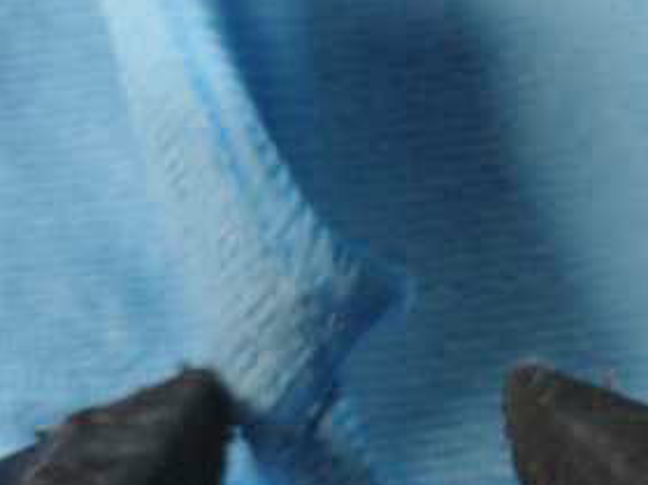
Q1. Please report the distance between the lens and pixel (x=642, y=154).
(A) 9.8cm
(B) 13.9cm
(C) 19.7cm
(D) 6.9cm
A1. (C)

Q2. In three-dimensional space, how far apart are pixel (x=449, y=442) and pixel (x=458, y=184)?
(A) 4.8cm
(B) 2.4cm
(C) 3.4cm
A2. (C)

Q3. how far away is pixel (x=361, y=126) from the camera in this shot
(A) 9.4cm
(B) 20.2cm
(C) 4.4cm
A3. (B)

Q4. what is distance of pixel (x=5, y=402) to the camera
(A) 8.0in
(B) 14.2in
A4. (A)

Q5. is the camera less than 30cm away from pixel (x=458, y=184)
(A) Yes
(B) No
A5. (A)

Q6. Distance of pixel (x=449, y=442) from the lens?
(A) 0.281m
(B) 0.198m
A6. (B)

